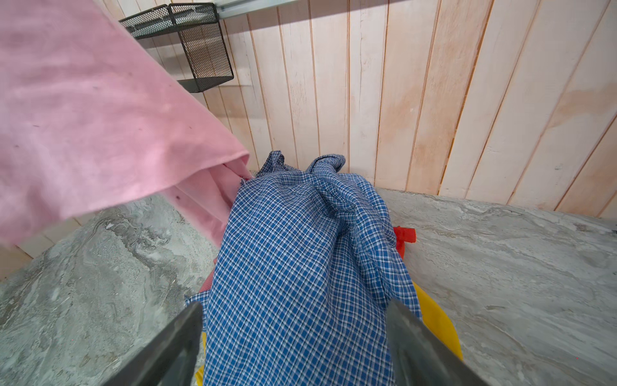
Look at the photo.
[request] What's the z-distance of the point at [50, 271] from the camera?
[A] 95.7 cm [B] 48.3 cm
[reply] [B] 48.3 cm
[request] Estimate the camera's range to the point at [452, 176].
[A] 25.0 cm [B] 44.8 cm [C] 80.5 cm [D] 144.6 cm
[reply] [B] 44.8 cm
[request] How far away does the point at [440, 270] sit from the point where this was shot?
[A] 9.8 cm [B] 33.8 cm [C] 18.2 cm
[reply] [B] 33.8 cm
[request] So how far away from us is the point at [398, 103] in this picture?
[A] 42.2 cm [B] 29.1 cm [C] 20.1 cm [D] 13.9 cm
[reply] [A] 42.2 cm
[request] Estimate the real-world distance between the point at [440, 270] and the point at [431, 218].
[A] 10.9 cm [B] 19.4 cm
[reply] [A] 10.9 cm
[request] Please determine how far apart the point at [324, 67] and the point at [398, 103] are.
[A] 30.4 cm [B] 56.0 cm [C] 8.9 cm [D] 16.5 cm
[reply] [D] 16.5 cm
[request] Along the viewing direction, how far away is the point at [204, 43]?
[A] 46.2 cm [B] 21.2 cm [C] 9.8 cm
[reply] [A] 46.2 cm
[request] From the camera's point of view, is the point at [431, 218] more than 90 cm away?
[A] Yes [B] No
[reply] [B] No
